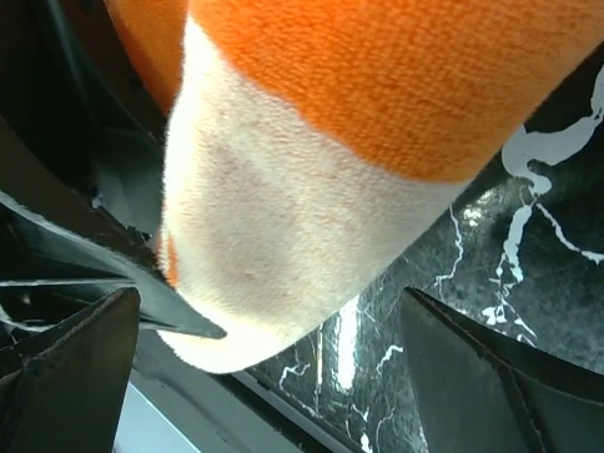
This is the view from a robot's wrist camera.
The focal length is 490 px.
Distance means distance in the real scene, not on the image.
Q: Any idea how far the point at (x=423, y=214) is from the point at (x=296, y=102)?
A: The distance is about 40 mm.
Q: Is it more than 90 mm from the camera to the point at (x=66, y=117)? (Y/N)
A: Y.
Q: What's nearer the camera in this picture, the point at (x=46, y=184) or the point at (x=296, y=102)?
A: The point at (x=296, y=102) sits closer.
